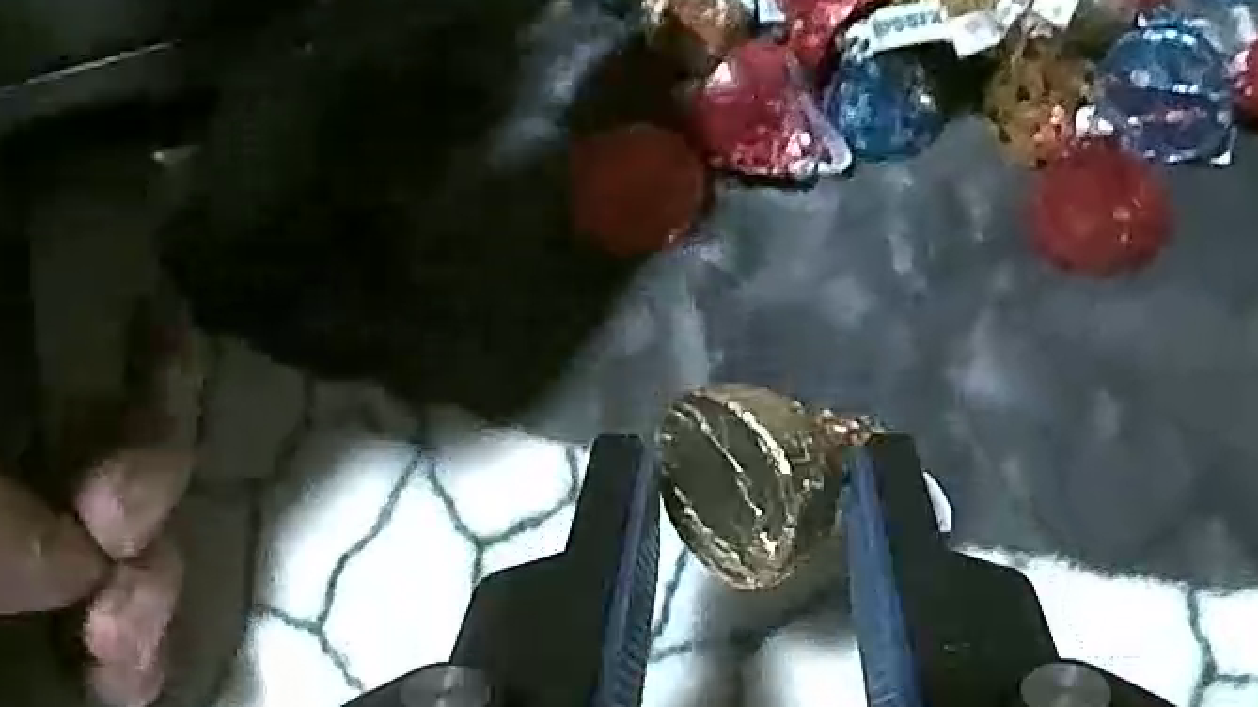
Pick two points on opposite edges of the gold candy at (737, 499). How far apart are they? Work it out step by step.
Physical size ≈ 2.1 cm
Endpoints: (710, 570), (779, 393)
Apparent size = √((779 − 710)² + (570 − 393)²) = 190 px
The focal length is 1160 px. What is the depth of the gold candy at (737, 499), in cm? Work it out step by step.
Distance = focal length × physical size / apparent size = 1160 × 2.1 / 190 = 12.8 cm
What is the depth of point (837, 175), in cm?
19.2
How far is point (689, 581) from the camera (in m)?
0.153
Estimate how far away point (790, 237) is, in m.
0.187
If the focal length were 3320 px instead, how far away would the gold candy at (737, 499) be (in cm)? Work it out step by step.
Distance = focal length × physical size / apparent size = 3320 × 2.1 / 190 = 36.7 cm
